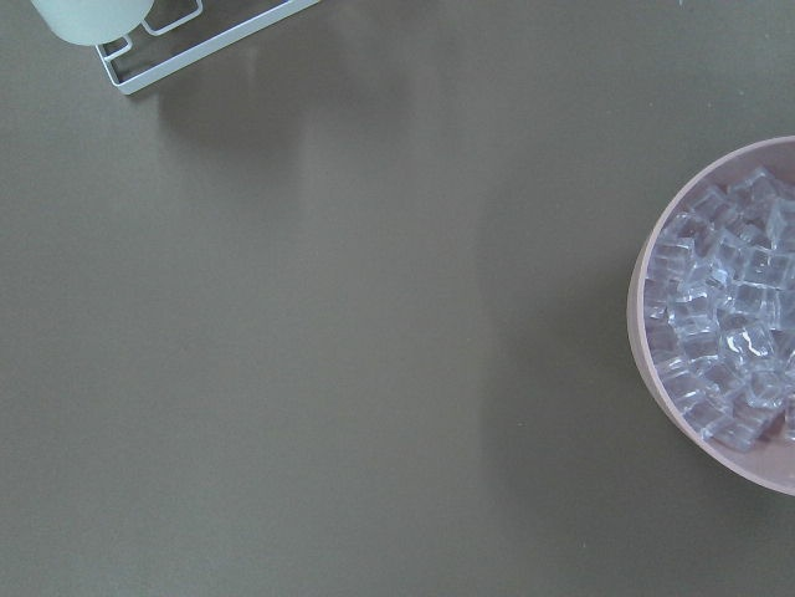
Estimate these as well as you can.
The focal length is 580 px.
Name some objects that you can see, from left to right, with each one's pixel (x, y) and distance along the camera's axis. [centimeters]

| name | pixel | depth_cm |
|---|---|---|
| white metal rack | [172, 37] | 44.1 |
| clear plastic ice cube | [656, 294] | 35.2 |
| clear plastic ice cube | [661, 337] | 35.3 |
| clear plastic ice cube | [685, 388] | 34.4 |
| clear plastic ice cube | [692, 304] | 35.1 |
| clear plastic ice cube | [701, 345] | 35.0 |
| clear plastic ice cube | [706, 418] | 35.0 |
| clear plastic ice cube | [713, 205] | 35.0 |
| clear plastic ice cube | [727, 381] | 35.0 |
| clear plastic ice cube | [731, 256] | 35.2 |
| clear plastic ice cube | [739, 435] | 35.4 |
| clear plastic ice cube | [739, 193] | 34.9 |
| clear plastic ice cube | [750, 347] | 35.0 |
| clear plastic ice cube | [757, 301] | 34.8 |
| clear plastic ice cube | [767, 387] | 35.2 |
| clear plastic ice cube | [768, 268] | 34.8 |
| pink bowl | [770, 463] | 34.6 |

